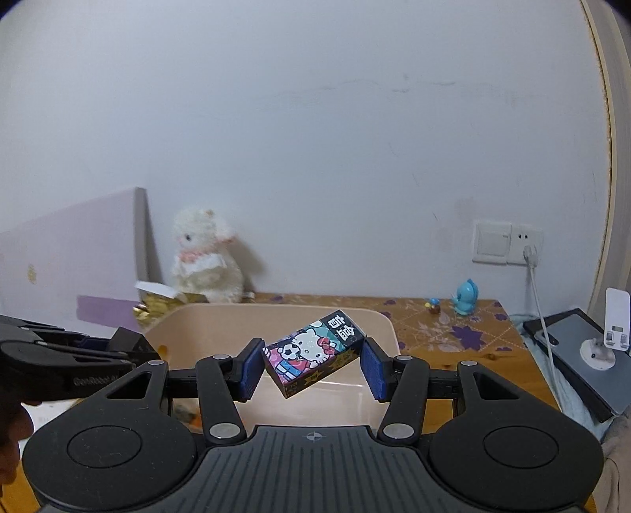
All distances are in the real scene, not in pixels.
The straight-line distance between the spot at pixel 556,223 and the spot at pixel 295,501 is 72.0 centimetres.
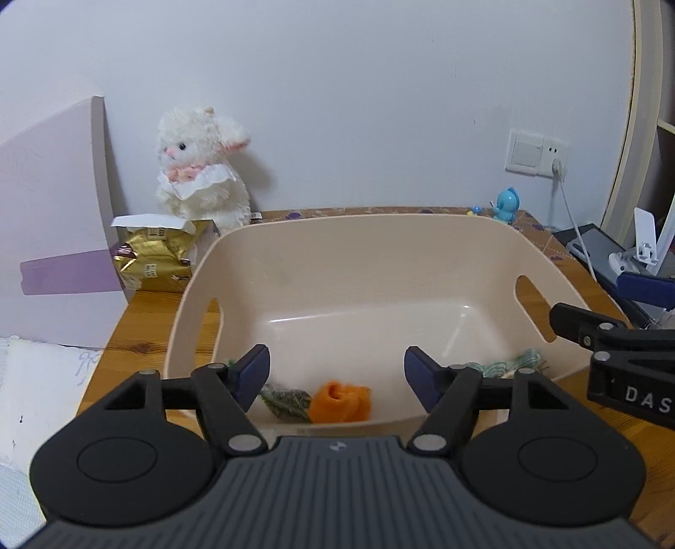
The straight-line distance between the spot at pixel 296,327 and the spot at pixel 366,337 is 7.7 centimetres.
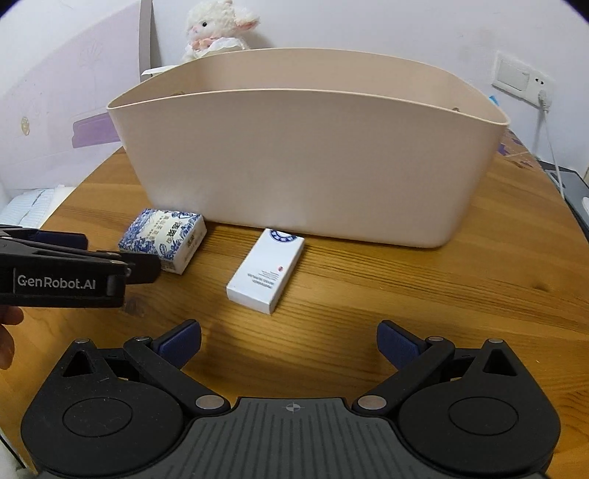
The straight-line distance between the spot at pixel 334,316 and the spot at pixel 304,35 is 55.8 centimetres.
